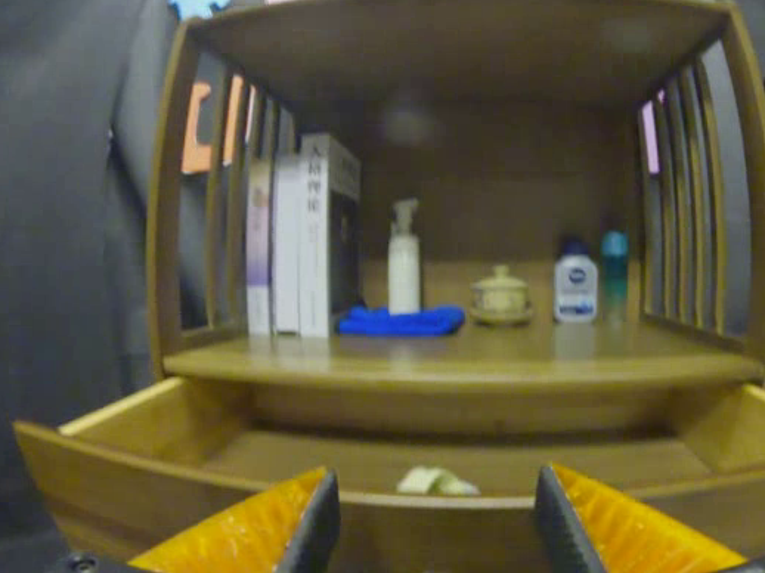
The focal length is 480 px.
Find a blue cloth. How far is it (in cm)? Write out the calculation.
Pixel: (400, 325)
Edge pixels: (338, 321), (464, 321)
Apparent span = 464 - 338 = 126 px
Physical span ~ 15.3 cm
Distance from the camera = focal length * physical span / apparent span = 480 * 15.3 / 126 = 58.3 cm
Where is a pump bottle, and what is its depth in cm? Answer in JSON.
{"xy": [405, 259], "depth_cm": 65.8}
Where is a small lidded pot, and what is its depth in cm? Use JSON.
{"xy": [501, 294], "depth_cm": 61.8}
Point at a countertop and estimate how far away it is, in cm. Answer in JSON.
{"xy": [523, 355], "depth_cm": 43.9}
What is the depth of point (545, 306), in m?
0.689
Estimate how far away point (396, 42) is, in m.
0.469
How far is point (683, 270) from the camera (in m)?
0.519
